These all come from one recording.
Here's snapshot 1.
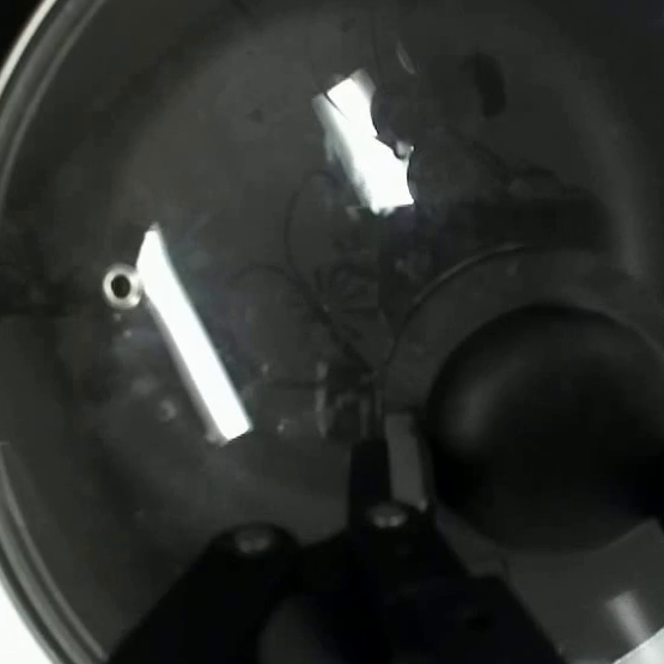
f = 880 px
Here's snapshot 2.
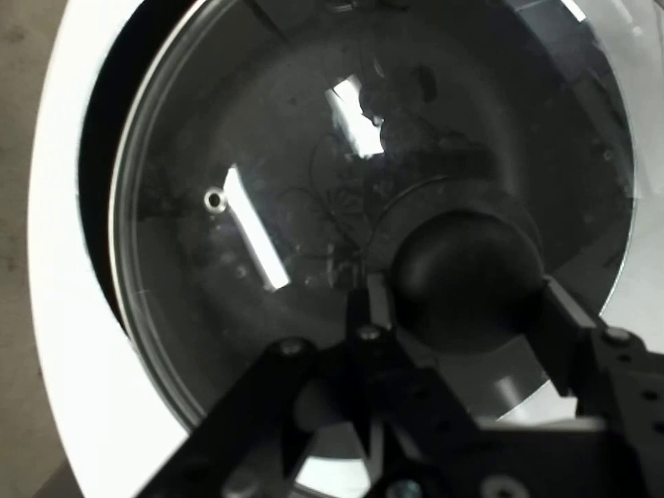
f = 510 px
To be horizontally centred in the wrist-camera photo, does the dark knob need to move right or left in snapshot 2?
left
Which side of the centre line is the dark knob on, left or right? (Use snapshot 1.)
right
